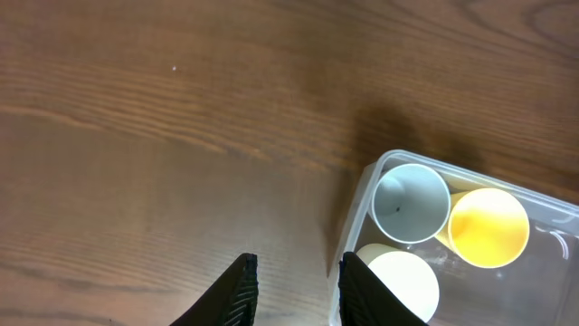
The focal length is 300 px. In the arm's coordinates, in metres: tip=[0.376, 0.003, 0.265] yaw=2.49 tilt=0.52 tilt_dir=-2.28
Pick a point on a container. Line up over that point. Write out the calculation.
Container: at (523, 293)
Spot straight below the gripper: (283, 204)
Offset right in the image ≈ 0.308 m
Offset up in the image ≈ -0.112 m
Image right, in the arm's axes = (cos(yaw), sin(yaw)) = (cos(2.49), sin(2.49)) = (-0.795, 0.606)
Image up, in the arm's axes = (-sin(yaw), cos(yaw)) = (-0.606, -0.795)
Move = offset right × image right + offset up × image up = 0.308 × (-0.795, 0.606) + (-0.112) × (-0.606, -0.795) = (-0.177, 0.276) m
Goal = tip + move = (0.376, 0.003) + (-0.177, 0.276) = (0.199, 0.279) m
Length of the move = √((-0.177)² + 0.276²) = 0.328 m
Lined up before the move (within 0.02 m)? 0.328 ≥ 0.02, so no
